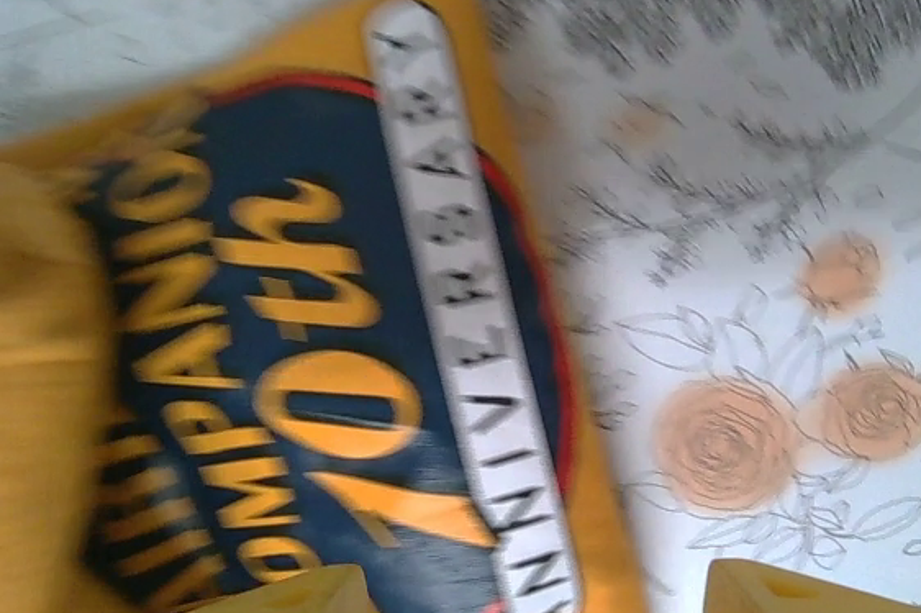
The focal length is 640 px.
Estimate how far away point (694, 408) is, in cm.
17.8
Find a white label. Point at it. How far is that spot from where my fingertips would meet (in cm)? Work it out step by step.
Where the fingertips would meet: pixel (537, 592), depth ≈ 9.3 cm
White label: pixel (489, 389), depth ≈ 14.8 cm
Ahead = object depth − fingertip depth = 14.8 − 9.3 = 5.5 cm
Right of the fingertips ≈ -1.0 cm
Down from the fingertips ≈ -2.6 cm
Distance = √(ahead² + right² + down²) = √(5.5² + (-1.0)² + (-2.6)²) = 6.2 cm
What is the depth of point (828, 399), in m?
0.173
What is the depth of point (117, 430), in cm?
15.4
